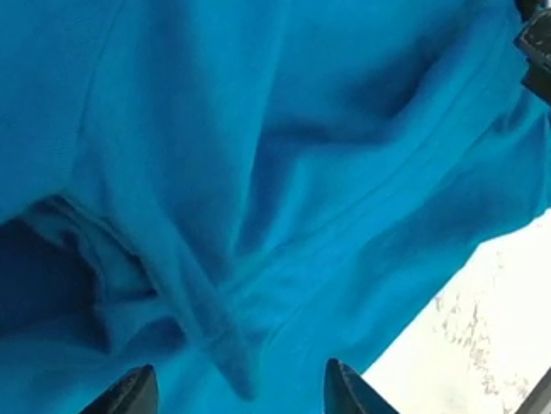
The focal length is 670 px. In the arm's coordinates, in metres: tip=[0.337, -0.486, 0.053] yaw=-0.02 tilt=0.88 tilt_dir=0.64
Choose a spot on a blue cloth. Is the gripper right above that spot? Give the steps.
Blue cloth: at (33, 143)
Spot straight below the gripper: (155, 339)
Offset right in the image ≈ -0.031 m
Offset up in the image ≈ 0.053 m
Image right, in the arm's axes = (cos(yaw), sin(yaw)) = (cos(-0.02), sin(-0.02)) = (1.000, -0.020)
Image up, in the arm's axes = (-sin(yaw), cos(yaw)) = (0.020, 1.000)
Move = offset right × image right + offset up × image up = -0.031 × (1.000, -0.020) + 0.053 × (0.020, 1.000) = (-0.030, 0.054) m
Goal = tip + move = (0.337, -0.486) + (-0.030, 0.054) = (0.307, -0.432) m
Distance to move = √((-0.030)² + 0.054²) = 0.062 m
Lined up (within 0.02 m)? 0.062 ≥ 0.02, so no
